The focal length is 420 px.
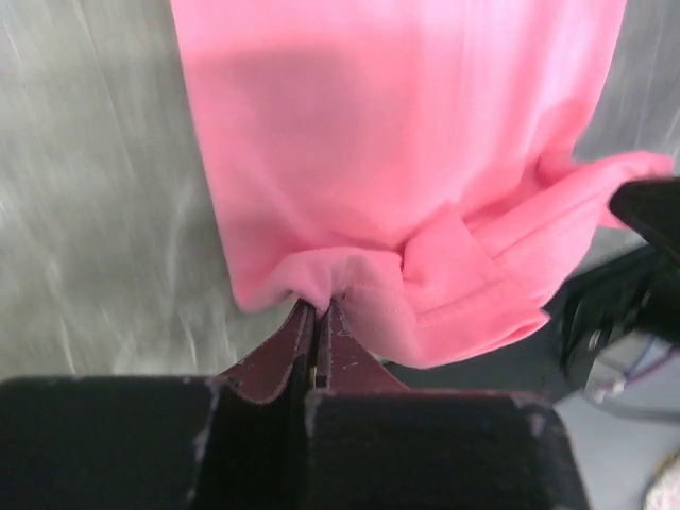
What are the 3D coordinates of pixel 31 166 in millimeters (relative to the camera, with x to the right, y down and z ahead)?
(-91, -27, 122)

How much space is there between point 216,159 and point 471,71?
0.377 feet

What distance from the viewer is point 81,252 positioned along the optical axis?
0.137m

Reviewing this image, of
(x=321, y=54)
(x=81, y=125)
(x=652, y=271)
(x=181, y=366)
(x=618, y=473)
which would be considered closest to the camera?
(x=81, y=125)

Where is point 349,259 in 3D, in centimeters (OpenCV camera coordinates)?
(0.4, 0.1, 14.4)

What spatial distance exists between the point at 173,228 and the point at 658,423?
0.648 meters

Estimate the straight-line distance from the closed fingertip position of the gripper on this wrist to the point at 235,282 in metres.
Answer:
0.039

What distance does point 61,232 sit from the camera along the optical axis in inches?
5.21

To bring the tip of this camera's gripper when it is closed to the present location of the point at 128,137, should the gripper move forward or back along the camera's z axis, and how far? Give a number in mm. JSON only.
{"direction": "back", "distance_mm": 19}

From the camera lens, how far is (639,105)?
24.8cm

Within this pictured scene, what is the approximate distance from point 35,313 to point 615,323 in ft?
1.224

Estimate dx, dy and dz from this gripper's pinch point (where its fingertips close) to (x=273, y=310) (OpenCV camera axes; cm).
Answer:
(-2.2, 0.5, 3.3)

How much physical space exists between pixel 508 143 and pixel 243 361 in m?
0.171

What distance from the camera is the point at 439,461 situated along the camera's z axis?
0.099ft

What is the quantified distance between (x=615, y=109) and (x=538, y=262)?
132 mm

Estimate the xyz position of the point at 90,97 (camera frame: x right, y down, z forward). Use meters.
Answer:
(-0.074, -0.048, 0.122)

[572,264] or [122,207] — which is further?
[572,264]

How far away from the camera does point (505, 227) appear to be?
17.1cm

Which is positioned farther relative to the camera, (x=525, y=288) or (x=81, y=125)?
(x=525, y=288)

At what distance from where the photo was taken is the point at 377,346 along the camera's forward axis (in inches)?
6.26

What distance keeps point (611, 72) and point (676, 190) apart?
0.106 metres

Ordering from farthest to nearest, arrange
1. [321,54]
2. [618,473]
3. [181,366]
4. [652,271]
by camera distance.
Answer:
1. [618,473]
2. [652,271]
3. [181,366]
4. [321,54]

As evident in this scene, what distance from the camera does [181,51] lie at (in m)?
0.127

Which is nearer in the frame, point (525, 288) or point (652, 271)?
point (525, 288)

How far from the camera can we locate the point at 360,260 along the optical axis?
0.145 meters

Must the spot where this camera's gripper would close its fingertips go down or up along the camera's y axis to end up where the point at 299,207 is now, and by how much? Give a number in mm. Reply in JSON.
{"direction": "up", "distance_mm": 37}

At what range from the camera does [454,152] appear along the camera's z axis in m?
0.189
